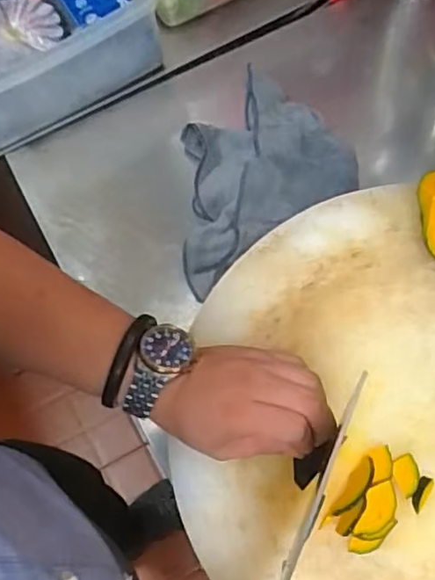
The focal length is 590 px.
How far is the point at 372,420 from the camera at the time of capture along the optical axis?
443 millimetres

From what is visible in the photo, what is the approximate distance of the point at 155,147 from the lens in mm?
707

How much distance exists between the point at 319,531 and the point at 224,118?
0.477 metres

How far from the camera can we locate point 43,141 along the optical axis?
690 millimetres

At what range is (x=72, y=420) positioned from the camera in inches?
50.45

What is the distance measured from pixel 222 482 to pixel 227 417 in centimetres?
7.7

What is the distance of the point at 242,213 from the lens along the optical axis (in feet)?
1.918

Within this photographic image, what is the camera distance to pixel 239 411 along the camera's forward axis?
39.2 centimetres

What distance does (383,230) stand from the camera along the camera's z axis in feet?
1.612

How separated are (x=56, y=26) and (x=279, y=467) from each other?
502 mm

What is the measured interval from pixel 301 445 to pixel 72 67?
42.9 cm

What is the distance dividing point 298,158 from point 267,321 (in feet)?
0.614

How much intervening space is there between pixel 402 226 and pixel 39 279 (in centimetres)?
28.4

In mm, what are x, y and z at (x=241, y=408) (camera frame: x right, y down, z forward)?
(17, 82, 392)

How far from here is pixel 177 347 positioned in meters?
0.425

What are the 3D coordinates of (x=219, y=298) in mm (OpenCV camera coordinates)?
(4, 10, 495)

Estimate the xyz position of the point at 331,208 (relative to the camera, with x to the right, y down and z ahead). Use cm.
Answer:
(10.0, -6.6, 50.8)

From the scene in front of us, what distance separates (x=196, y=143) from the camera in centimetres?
64.4
